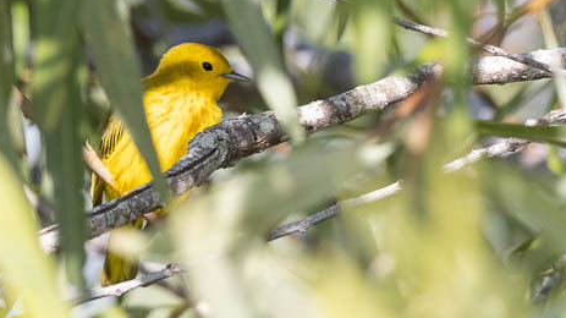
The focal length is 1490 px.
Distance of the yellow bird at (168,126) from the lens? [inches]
Roughly 25.6 in from the viewpoint.

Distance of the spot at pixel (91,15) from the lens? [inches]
Roughly 13.1 in from the viewpoint.

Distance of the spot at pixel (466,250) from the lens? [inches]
Roughly 11.2 in from the viewpoint.

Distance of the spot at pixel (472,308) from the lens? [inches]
Roughly 11.1 in from the viewpoint.

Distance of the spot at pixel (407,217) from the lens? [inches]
Roughly 11.5 in from the viewpoint.

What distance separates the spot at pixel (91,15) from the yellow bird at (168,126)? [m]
0.319 m or so.

